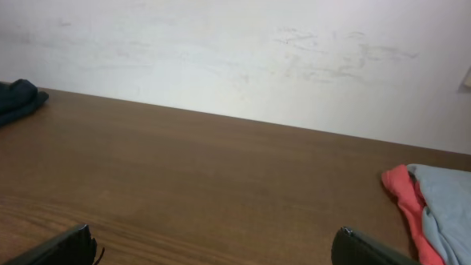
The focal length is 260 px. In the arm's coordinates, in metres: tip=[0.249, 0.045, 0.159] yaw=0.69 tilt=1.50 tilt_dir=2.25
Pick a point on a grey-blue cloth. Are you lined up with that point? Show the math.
Grey-blue cloth: pixel (447, 209)
Spot straight below the gripper: below the picture
Error right in the picture ~ 0.319 m
Error up in the picture ~ 0.190 m
Picture right, in the arm's axes = (cos(yaw), sin(yaw)) = (cos(0.69), sin(0.69)) = (0.771, 0.637)
Picture up, in the arm's axes = (-sin(yaw), cos(yaw)) = (-0.637, 0.771)
Move = error right * picture right + error up * picture up = 0.319 * (0.771, 0.637) + 0.190 * (-0.637, 0.771) = (0.125, 0.350) m
Target = tip + move = (0.249, 0.045) + (0.125, 0.350) = (0.374, 0.395) m
Length of the move = sqrt(0.125**2 + 0.350**2) = 0.372 m
Lined up (within 0.02 m)? 0.372 >= 0.02, so no
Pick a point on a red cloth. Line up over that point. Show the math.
Red cloth: pixel (403, 196)
Spot straight below the gripper: below the picture
Error right in the picture ~ 0.286 m
Error up in the picture ~ 0.224 m
Picture right, in the arm's axes = (cos(yaw), sin(yaw)) = (cos(0.69), sin(0.69)) = (0.771, 0.637)
Picture up, in the arm's axes = (-sin(yaw), cos(yaw)) = (-0.637, 0.771)
Move = error right * picture right + error up * picture up = 0.286 * (0.771, 0.637) + 0.224 * (-0.637, 0.771) = (0.078, 0.355) m
Target = tip + move = (0.249, 0.045) + (0.078, 0.355) = (0.327, 0.400) m
Length of the move = sqrt(0.078**2 + 0.355**2) = 0.363 m
Already lined up (within 0.02 m)? 0.363 >= 0.02, so no
